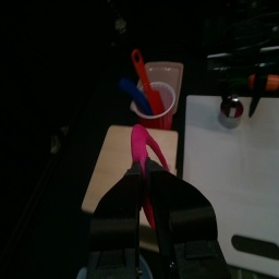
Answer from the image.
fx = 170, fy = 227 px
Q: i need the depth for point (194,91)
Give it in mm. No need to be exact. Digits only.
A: 543
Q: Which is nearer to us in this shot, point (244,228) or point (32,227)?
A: point (244,228)
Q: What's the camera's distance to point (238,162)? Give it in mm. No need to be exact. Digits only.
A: 400
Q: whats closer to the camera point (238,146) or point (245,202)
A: point (245,202)
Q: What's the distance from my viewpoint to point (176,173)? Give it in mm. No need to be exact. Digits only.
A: 408
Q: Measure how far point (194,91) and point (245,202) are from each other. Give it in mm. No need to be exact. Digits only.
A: 292
